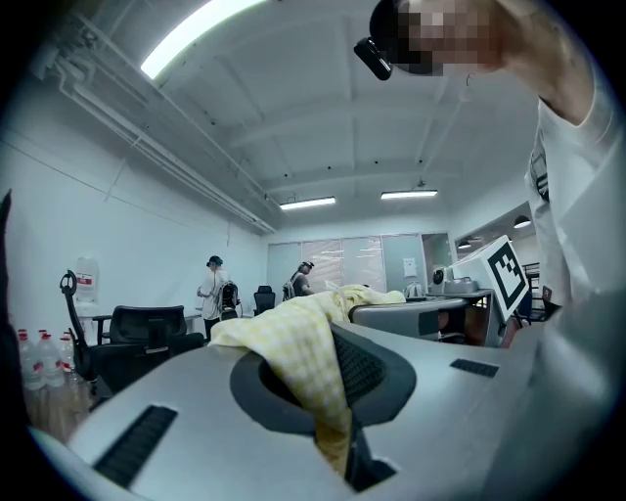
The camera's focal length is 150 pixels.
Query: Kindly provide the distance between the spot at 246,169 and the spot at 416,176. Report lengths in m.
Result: 3.85m
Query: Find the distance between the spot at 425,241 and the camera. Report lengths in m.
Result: 3.29m
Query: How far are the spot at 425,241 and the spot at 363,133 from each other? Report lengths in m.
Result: 2.97m
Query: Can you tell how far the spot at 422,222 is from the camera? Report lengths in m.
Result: 3.30m
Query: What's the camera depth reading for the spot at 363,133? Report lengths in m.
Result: 2.09m
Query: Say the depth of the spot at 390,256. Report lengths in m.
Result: 3.33m
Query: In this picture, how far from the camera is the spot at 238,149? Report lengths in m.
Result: 2.33m
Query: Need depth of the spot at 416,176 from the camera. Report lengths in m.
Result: 2.85m
